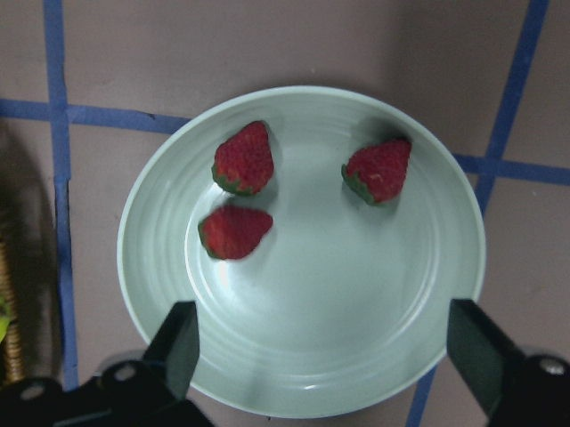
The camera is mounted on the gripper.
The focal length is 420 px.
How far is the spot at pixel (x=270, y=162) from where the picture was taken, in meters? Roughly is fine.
0.21 m

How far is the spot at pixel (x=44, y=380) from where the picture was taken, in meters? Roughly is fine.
0.10 m

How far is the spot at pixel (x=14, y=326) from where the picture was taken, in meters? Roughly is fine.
0.23 m

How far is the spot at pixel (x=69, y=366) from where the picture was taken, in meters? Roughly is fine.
0.27 m

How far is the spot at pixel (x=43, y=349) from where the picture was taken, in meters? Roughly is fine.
0.26 m

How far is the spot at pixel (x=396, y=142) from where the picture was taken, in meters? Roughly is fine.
0.20 m

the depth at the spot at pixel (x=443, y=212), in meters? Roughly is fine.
0.22 m

